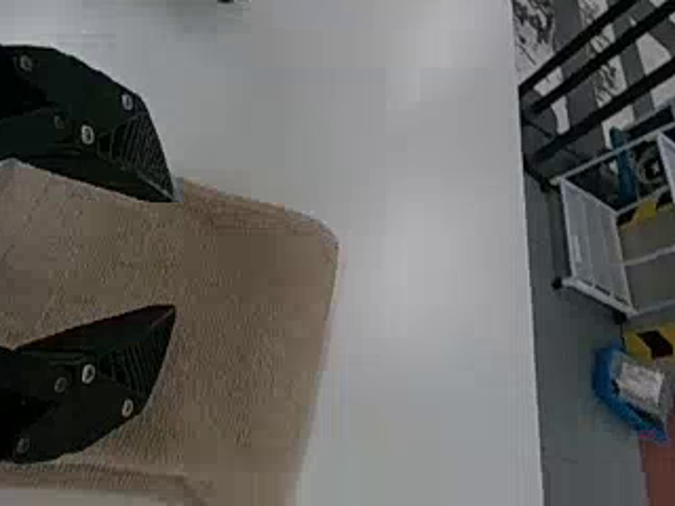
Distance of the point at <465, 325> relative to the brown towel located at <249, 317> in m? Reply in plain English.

Close to 0.200 m.

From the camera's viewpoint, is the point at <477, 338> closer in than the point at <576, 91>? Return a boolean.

True

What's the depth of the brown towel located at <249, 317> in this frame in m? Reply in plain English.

Estimated at 0.277 m.

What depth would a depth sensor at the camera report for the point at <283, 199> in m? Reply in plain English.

Estimated at 0.350 m.

